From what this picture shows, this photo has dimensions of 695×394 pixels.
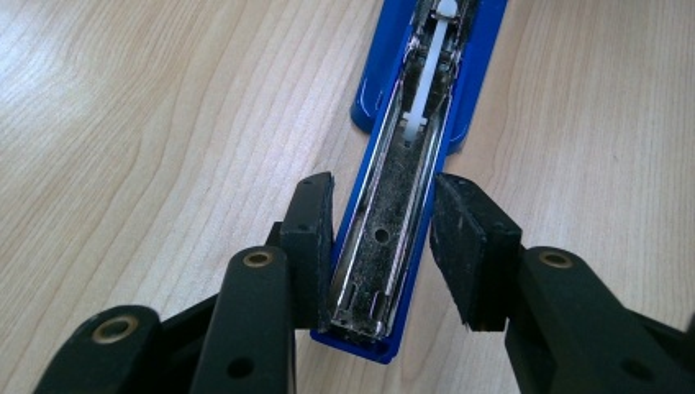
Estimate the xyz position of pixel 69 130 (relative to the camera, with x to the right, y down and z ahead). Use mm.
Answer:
(-113, -27, 144)

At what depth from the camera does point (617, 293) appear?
0.455ft

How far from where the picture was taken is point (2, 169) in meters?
0.137

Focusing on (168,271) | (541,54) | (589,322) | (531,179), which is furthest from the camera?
(541,54)

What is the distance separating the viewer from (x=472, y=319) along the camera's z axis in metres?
0.075

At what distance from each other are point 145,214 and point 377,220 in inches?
3.71

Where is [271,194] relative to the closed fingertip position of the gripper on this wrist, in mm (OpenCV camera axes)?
(-40, -9, 28)

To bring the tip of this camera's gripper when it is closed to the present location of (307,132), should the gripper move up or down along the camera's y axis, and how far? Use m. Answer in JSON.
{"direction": "up", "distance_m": 0.035}

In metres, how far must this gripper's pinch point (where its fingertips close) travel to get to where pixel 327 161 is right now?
0.044

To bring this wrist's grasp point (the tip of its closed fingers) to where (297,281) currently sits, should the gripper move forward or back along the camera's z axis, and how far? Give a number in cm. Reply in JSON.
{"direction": "back", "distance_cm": 3.7}

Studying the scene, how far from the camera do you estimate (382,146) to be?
103 mm

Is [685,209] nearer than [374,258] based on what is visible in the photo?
No

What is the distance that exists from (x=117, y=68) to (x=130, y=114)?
0.080 ft

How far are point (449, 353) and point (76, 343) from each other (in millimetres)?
113

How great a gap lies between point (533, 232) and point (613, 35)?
11.9 centimetres

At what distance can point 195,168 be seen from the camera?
0.468ft

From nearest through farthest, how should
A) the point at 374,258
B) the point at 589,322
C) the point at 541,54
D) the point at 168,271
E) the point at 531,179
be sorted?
the point at 589,322 < the point at 374,258 < the point at 168,271 < the point at 531,179 < the point at 541,54

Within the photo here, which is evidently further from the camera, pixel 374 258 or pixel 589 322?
pixel 374 258

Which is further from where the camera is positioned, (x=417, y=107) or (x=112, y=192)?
(x=112, y=192)

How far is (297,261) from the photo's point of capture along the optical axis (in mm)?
75

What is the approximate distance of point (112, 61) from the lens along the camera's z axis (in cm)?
15.5

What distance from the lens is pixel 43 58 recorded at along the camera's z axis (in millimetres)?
153

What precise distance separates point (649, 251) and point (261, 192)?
160mm

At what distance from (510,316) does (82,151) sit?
161 mm

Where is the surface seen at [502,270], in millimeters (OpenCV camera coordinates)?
(31, 15, 72)

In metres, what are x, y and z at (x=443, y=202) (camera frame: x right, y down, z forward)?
(0.024, 0.001, 0.088)

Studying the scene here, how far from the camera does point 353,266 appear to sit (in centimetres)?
9.3
